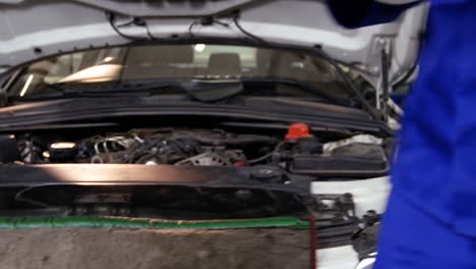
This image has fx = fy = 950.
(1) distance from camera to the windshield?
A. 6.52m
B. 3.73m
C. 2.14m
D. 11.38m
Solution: B
